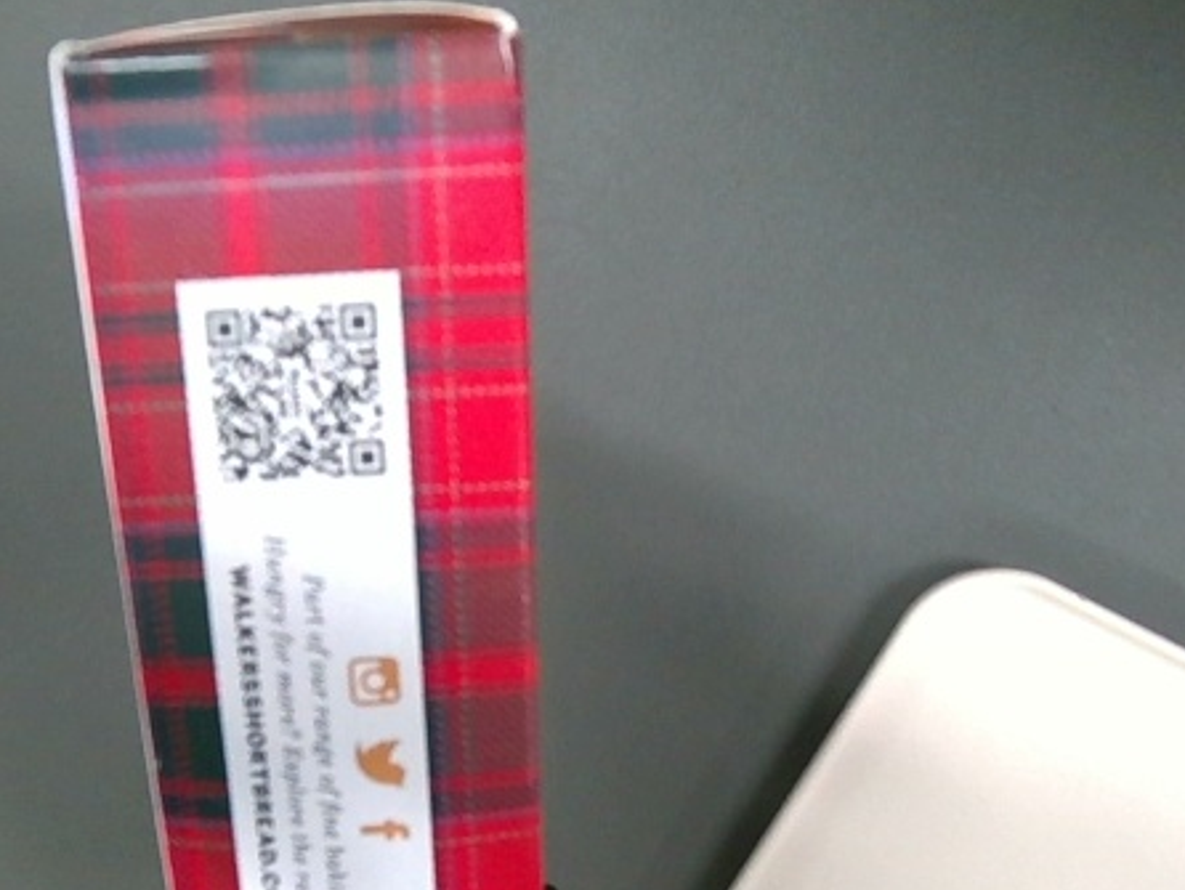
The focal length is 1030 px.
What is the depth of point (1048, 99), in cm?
30.5
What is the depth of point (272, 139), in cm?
8.3
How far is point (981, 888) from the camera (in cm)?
36.3
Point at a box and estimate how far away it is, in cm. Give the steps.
Location: (314, 516)
Opposite edges: (132, 633), (534, 593)
Apparent size = sqrt((534 - 132)^2 + (633 - 593)^2) = 404 px
Actual size: about 3.7 cm
Depth = focal length * actual size / apparent size = 1030 * 3.7 / 404 = 9.4 cm
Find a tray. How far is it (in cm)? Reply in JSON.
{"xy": [1045, 872], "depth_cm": 36.0}
